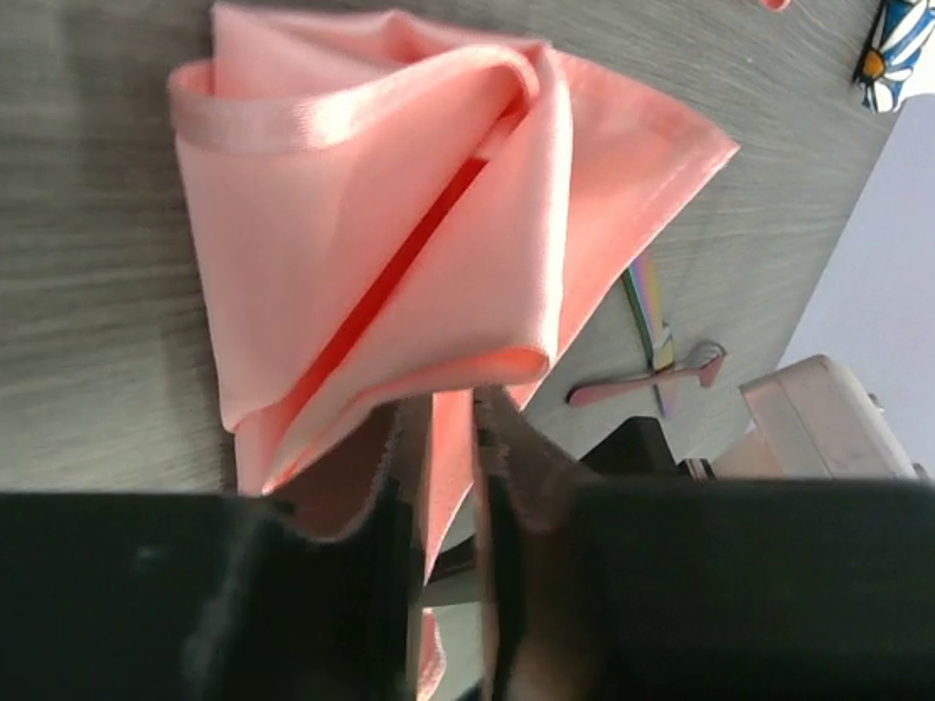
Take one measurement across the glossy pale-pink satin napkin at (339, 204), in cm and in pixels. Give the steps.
True size ≈ 8.0 cm
Endpoints: (171, 81), (553, 362)
Size in pixels = √((553 − 171)² + (362 − 81)²) = 474 px
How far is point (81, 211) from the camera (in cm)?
11.5
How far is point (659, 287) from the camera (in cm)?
33.6
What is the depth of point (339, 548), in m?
0.044
